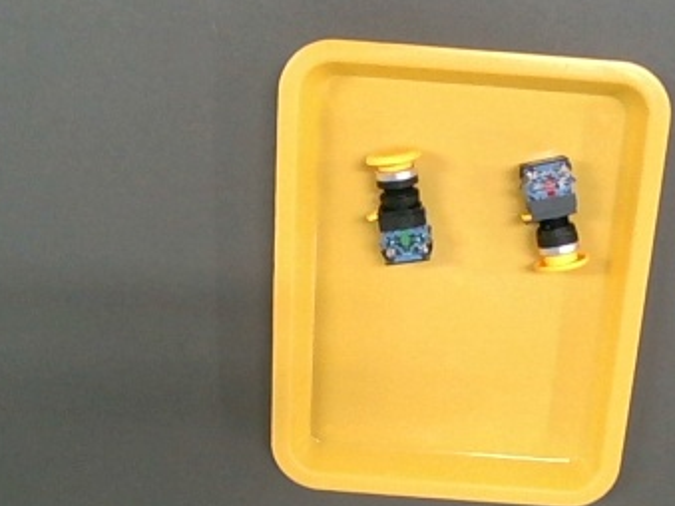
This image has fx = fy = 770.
The photo places the yellow tray seen at (x=464, y=375) at a depth of 59.8 centimetres.
The width across the yellow tray seen at (x=464, y=375) works out to 26.6 centimetres.
